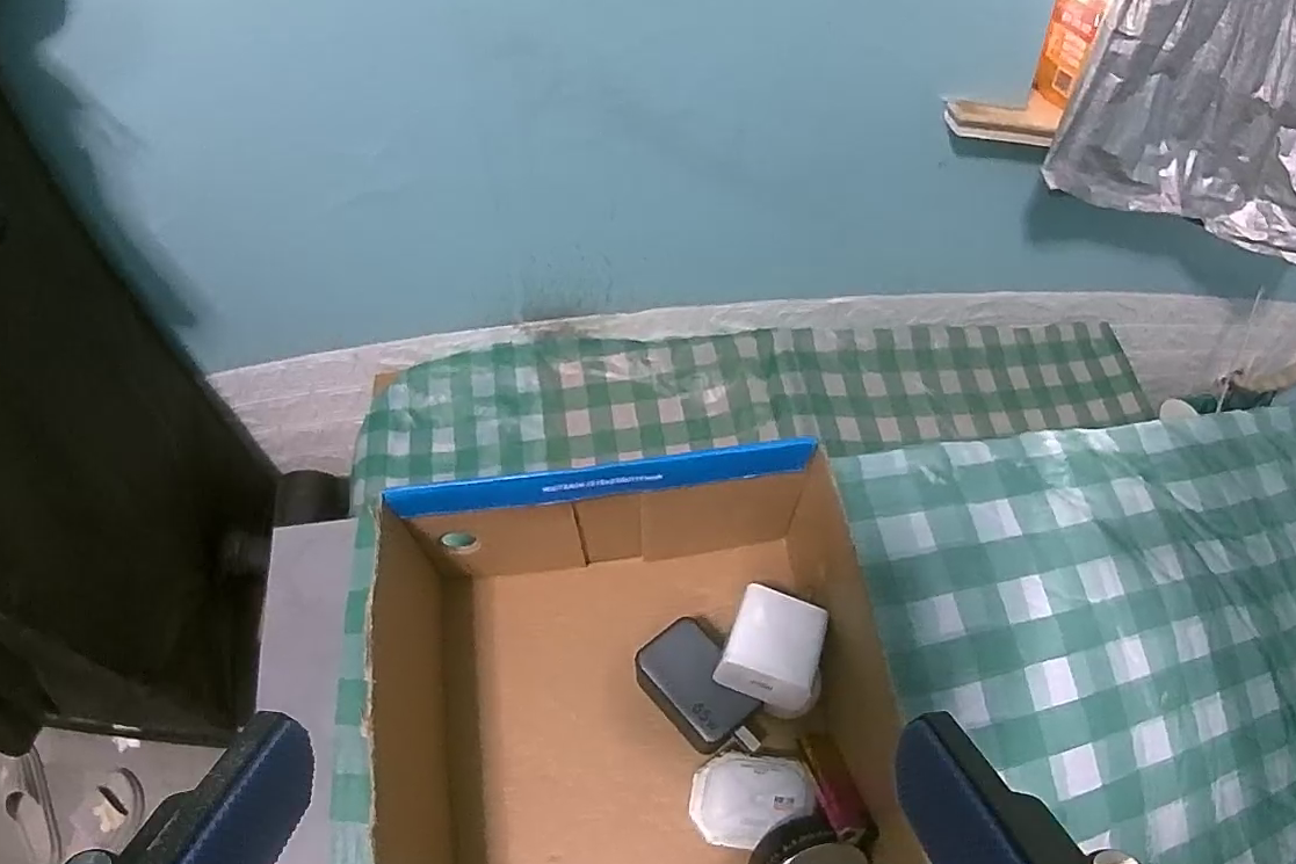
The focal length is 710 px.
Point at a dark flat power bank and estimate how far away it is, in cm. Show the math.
Position in the image: (693, 681)
Opposite edges: (658, 634), (736, 733)
Span in the image = √((736 − 658)² + (733 − 634)²) = 126 px
Actual span ≈ 6.7 cm
Distance from the camera = focal length × actual span / span in the image = 710 × 6.7 / 126 = 37.8 cm
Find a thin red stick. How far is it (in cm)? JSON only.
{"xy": [838, 785], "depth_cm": 32.7}
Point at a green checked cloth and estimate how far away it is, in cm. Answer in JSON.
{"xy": [1128, 611], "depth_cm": 38.4}
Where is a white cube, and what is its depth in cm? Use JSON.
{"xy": [770, 652], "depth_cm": 33.9}
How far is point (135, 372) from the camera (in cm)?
75.4
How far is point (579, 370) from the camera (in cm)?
93.0
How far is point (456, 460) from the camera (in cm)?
89.3
